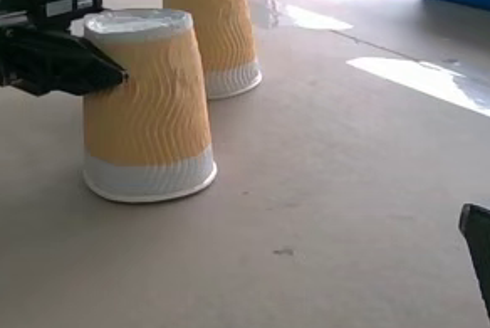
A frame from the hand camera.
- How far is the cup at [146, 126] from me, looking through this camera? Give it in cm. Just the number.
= 32.6
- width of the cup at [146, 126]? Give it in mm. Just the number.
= 62
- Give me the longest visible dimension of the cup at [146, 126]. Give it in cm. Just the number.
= 9.8
